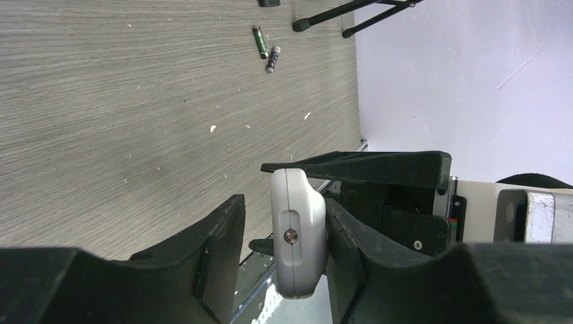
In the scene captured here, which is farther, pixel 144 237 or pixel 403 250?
pixel 144 237

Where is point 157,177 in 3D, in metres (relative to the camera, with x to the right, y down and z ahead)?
(-0.128, 0.015, 0.289)

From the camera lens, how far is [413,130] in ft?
2.483

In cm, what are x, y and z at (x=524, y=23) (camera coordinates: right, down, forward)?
(47.5, -27.8, 57.7)

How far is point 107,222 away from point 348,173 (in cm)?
20.9

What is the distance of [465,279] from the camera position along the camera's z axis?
36 millimetres

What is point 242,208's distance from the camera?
5.65 inches

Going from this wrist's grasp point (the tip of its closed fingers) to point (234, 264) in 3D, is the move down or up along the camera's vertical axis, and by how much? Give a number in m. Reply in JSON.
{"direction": "down", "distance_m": 0.024}

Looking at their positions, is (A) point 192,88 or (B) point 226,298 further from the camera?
(A) point 192,88

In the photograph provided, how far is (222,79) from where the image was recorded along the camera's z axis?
35.3 cm

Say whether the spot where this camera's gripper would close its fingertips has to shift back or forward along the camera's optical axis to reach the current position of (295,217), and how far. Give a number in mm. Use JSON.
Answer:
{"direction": "back", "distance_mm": 40}

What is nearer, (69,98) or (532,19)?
(69,98)

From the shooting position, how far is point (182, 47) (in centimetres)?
30.1

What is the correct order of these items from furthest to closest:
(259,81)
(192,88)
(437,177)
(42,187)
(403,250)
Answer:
(259,81) → (192,88) → (42,187) → (437,177) → (403,250)

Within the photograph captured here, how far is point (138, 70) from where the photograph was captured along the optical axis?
264 mm

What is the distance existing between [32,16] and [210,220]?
214 millimetres

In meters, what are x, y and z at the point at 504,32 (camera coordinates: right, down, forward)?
(0.450, -0.270, 0.596)

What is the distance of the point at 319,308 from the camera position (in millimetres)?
616

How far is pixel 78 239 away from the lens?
232 millimetres

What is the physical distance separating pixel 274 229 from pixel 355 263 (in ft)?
0.137

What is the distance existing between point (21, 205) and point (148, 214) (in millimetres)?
99

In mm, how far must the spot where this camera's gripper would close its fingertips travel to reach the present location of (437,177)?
92

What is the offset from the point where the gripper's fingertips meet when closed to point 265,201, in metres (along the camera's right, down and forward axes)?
(-0.029, 0.041, 0.297)

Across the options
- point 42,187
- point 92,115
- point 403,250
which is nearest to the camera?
point 403,250

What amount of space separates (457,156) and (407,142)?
121 mm

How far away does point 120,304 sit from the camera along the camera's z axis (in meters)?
0.045

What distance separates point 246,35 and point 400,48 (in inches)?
18.32
